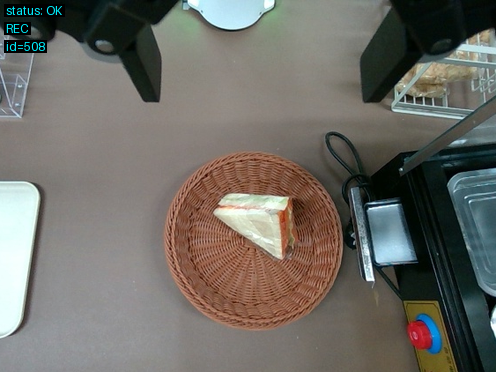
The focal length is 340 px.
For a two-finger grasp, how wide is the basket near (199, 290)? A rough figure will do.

approx. 11 inches

